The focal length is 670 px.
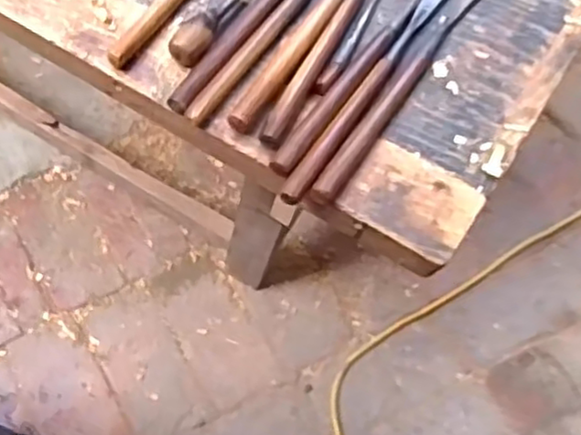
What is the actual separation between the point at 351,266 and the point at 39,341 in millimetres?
479

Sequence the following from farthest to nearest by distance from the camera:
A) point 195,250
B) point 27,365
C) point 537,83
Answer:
point 195,250
point 27,365
point 537,83

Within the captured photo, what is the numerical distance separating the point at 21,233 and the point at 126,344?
0.800ft

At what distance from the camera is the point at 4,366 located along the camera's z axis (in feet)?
2.977

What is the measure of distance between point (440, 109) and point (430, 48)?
0.054m

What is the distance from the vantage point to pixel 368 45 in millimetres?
610

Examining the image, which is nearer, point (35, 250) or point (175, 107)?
point (175, 107)

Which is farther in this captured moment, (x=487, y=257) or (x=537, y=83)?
(x=487, y=257)

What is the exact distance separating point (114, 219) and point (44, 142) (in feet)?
0.581

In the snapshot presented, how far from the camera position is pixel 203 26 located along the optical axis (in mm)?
579

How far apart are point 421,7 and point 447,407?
1.929ft

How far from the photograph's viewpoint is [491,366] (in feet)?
3.388

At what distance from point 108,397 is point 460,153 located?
22.91 inches

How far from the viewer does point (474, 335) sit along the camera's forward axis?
3.411 feet

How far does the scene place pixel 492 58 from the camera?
0.635 m

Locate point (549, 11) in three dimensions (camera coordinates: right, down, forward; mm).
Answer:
(206, -166, 665)

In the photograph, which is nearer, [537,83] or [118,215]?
[537,83]

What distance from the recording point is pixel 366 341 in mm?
1008

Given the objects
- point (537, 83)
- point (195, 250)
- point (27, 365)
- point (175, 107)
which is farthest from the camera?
point (195, 250)

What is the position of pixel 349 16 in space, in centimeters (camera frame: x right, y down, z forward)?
(4.2, -16.4, 62.2)

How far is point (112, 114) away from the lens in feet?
3.596

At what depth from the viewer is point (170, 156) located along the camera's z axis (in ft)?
3.535

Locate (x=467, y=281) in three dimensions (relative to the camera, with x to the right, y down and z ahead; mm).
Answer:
(247, 100, 1069)
